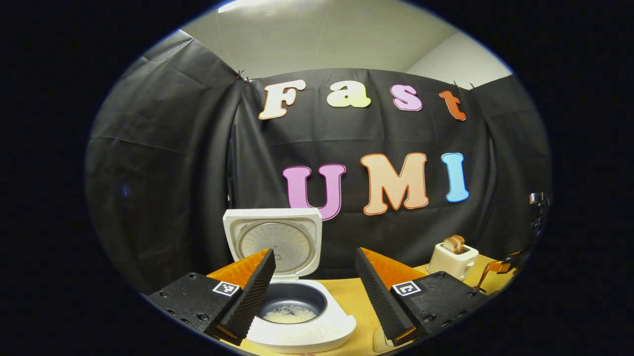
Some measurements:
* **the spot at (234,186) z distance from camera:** 71.6 cm
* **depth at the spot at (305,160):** 74.7 cm
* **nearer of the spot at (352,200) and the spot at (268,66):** The spot at (352,200)
